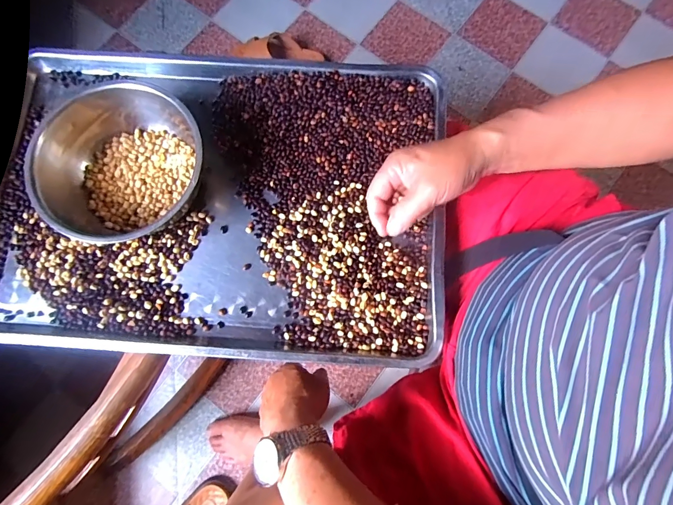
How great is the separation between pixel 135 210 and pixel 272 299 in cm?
20.5

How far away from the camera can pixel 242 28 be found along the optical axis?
997 mm

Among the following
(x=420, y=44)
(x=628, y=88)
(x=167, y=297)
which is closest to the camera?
(x=628, y=88)

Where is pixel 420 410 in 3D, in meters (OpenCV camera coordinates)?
(0.099, 0.186, 0.412)

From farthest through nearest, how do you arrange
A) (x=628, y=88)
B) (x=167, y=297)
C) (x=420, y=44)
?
(x=420, y=44)
(x=167, y=297)
(x=628, y=88)

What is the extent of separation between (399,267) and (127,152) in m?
0.378

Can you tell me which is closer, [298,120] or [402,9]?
[298,120]

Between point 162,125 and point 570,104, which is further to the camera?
point 162,125

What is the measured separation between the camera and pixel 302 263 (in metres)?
0.432

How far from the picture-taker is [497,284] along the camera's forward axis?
0.373 metres

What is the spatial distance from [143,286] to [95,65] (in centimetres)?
32.3

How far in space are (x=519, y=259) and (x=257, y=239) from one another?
308mm

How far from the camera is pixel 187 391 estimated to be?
0.760 m

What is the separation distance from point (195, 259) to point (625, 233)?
448 mm

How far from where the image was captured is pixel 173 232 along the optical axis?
0.446 metres

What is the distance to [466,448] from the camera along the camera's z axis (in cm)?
36.4

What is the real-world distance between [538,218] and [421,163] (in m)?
0.188

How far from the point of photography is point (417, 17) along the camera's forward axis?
99.6 cm

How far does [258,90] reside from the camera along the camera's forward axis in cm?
47.7

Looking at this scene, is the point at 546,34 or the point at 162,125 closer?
the point at 162,125

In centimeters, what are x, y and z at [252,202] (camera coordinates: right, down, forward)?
(-11.0, -6.5, 45.9)

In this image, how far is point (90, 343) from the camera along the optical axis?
40.5cm

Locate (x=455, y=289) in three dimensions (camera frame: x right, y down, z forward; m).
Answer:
(0.159, 0.049, 0.465)
